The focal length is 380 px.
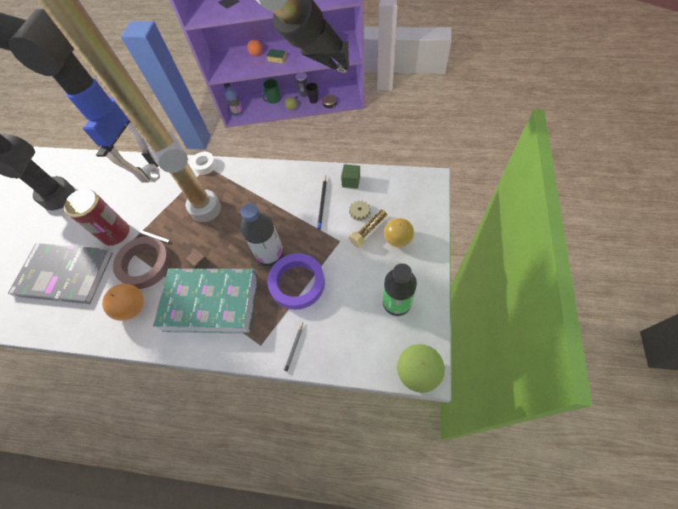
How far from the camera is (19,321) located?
77.3 cm

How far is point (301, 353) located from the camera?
70.3 centimetres

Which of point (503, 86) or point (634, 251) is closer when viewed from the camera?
point (634, 251)

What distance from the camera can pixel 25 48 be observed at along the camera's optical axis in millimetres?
539

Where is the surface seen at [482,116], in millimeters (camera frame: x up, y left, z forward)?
(767, -798, 2140)

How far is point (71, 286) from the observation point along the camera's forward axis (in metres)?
0.784

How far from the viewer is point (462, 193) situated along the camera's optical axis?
1.911 m

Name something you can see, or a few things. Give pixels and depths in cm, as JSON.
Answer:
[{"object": "bottle", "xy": [261, 235], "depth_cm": 69.1}, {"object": "nut", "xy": [152, 172], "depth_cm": 79.8}, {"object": "pencil", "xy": [322, 204], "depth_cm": 84.4}]

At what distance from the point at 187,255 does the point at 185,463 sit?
1.023 m

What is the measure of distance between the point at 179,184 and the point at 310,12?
1.293 feet

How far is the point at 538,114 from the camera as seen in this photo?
0.716 meters

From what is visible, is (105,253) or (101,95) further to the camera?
(105,253)

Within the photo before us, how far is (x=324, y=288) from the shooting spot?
29.82 inches

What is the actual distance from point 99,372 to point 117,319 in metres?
1.139

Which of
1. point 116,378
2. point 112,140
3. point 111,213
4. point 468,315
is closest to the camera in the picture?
point 112,140

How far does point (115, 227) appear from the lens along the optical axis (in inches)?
31.83

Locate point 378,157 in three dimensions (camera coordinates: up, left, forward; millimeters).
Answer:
(519, -211, 2056)

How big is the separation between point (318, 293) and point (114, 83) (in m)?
0.464
